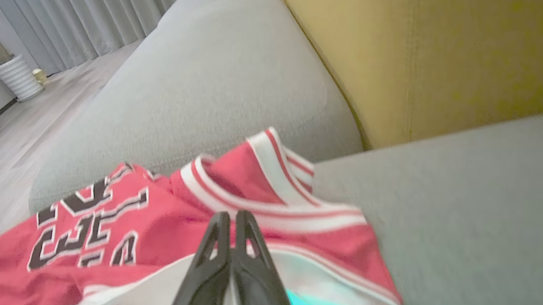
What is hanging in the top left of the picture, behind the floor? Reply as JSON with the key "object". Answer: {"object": "curtain"}
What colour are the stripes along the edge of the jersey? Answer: White
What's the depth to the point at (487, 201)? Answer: 19.8 cm
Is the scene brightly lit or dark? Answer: Brightly lit
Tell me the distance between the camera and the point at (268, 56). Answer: 57.9 cm
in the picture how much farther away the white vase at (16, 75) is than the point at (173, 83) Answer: 212.9 cm
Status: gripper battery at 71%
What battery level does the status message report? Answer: 71%
